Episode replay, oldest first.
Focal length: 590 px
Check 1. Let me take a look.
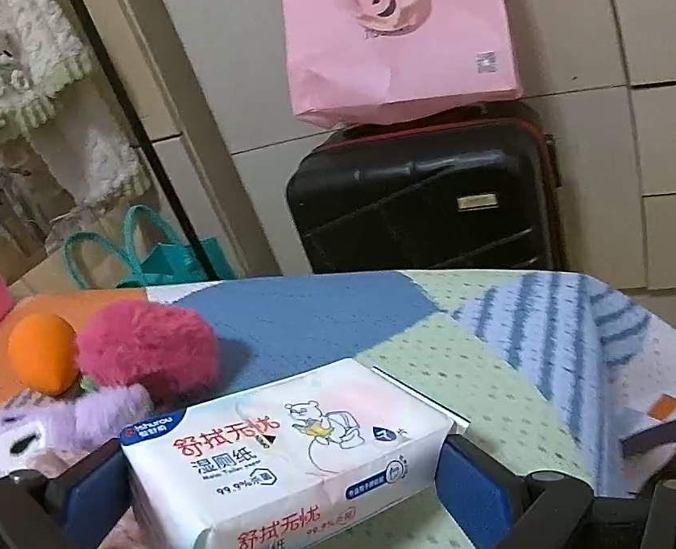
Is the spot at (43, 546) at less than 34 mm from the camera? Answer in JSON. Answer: {"estimate": false}
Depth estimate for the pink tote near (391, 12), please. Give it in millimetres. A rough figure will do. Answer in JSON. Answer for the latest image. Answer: {"estimate_mm": 745}
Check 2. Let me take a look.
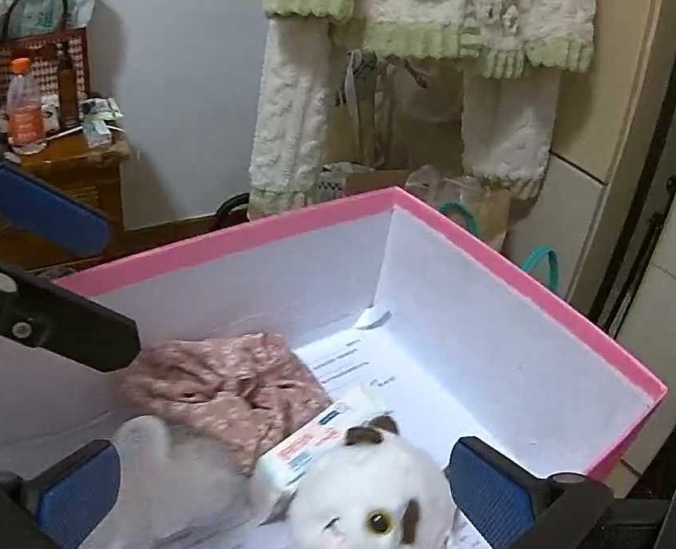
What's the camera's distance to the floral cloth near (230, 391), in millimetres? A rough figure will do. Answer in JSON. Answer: {"estimate_mm": 303}
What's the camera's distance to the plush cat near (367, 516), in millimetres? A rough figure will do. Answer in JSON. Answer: {"estimate_mm": 234}
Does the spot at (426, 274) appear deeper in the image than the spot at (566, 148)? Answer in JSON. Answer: {"estimate": false}
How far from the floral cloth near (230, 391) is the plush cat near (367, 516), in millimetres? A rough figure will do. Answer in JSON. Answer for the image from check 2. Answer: {"estimate_mm": 105}
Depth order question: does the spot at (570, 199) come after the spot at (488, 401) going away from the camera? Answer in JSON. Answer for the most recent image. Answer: {"estimate": true}
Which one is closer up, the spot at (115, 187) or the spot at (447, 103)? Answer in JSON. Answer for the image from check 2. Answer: {"estimate": "spot at (115, 187)"}
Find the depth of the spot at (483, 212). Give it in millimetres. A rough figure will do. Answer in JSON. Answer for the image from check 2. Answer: {"estimate_mm": 1103}
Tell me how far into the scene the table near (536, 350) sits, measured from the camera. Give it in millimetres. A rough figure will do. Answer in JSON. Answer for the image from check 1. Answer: {"estimate_mm": 218}
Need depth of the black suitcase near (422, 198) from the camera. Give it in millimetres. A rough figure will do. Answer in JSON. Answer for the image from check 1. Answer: {"estimate_mm": 763}
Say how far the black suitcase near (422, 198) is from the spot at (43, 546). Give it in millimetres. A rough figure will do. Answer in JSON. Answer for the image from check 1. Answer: {"estimate_mm": 725}
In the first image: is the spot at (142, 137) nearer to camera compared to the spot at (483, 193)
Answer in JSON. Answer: {"estimate": false}
